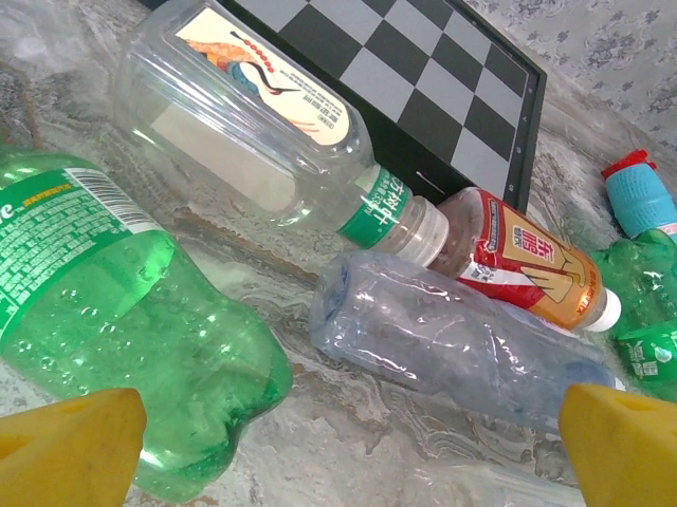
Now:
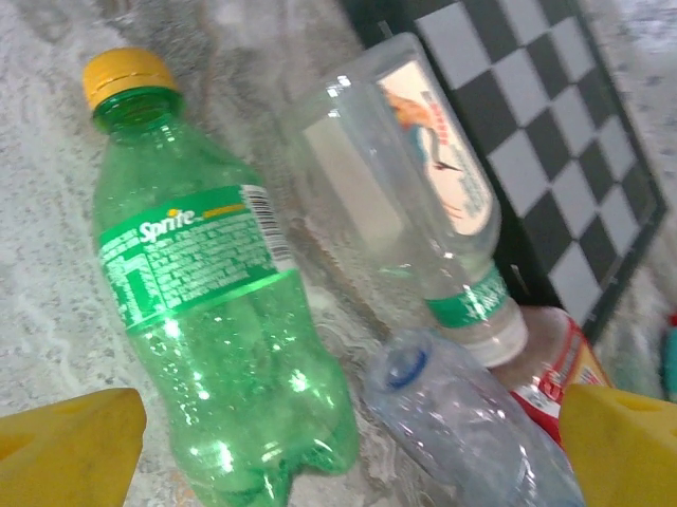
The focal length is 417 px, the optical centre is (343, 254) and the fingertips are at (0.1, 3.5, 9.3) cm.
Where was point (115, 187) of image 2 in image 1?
out of view
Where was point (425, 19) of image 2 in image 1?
out of view
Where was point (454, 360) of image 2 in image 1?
[372, 263]
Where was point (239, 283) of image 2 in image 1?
[87, 253]
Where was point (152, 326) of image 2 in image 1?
[14, 333]
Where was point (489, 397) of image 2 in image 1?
[426, 285]
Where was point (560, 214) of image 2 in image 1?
[438, 109]
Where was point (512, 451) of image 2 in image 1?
[473, 327]
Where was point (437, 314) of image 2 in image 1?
[355, 238]
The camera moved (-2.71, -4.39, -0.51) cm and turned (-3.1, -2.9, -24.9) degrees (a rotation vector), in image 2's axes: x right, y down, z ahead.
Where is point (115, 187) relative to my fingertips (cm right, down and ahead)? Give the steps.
Match in image 1: out of view, so can't triangulate
Depth ≈ 12.4 cm
Right of the camera = (x − centre x) × depth ÷ focal length = (115 − 343) × 12.4 ÷ 417 = -6.8 cm
Down from the camera = (y − centre y) × depth ÷ focal length = (187 − 254) × 12.4 ÷ 417 = -2.0 cm
From the fingertips = (right, down, depth) − fingertips = (-6.8, -2.0, 12.4) − (0.1, 3.5, 9.3) = (-6.9, -5.5, 3.1) cm
Is that point where the fingertips would close? no
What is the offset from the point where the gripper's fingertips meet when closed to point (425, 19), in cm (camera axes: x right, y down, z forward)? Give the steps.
Match in image 1: out of view, so can't triangulate
Depth ≈ 21.1 cm
Right of the camera = (x − centre x) × depth ÷ focal length = (425 − 343) × 21.1 ÷ 417 = 4.1 cm
Down from the camera = (y − centre y) × depth ÷ focal length = (19 − 254) × 21.1 ÷ 417 = -11.9 cm
From the fingertips = (right, down, depth) − fingertips = (4.1, -11.9, 21.1) − (0.1, 3.5, 9.3) = (4.0, -15.4, 11.8) cm
Is that point where the fingertips would close? no
